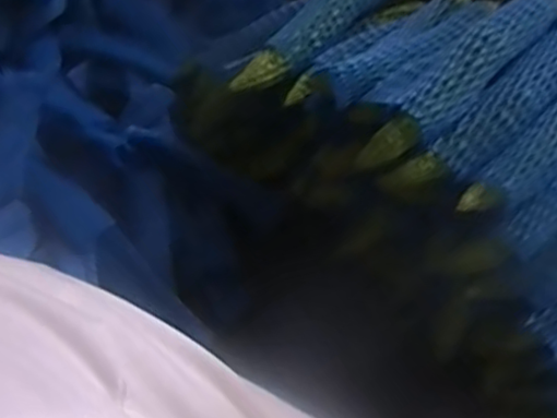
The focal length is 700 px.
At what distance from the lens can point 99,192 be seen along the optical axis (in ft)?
2.914

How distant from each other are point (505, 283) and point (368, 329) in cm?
21.2

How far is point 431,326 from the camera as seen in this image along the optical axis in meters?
0.807

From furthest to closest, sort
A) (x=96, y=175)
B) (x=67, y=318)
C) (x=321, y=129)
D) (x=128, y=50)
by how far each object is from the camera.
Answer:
(x=128, y=50) > (x=96, y=175) > (x=321, y=129) > (x=67, y=318)

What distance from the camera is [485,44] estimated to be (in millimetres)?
699

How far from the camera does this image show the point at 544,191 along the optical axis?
68.6 cm

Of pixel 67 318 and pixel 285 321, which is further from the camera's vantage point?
pixel 285 321

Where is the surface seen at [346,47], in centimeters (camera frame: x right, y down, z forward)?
(8.3, -19.9, 85.5)

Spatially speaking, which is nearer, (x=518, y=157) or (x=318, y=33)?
(x=518, y=157)

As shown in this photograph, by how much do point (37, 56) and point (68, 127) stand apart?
0.607ft

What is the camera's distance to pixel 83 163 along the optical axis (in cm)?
89.3

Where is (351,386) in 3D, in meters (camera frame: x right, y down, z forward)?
(0.084, 0.209, 0.842)

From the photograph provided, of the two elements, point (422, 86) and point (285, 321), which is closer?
point (422, 86)

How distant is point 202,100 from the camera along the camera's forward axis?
903 mm

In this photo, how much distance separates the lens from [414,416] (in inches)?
32.03

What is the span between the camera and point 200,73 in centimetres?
94.6

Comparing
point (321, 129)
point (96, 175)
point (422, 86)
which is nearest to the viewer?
point (422, 86)

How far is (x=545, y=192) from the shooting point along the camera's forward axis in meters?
0.686

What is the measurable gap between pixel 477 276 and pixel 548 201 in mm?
98

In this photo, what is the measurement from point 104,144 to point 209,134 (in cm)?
14.1

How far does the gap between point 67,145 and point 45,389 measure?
79.9 centimetres

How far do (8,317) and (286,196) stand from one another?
0.741 metres

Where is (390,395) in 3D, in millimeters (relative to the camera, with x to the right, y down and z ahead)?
(128, 215, 827)
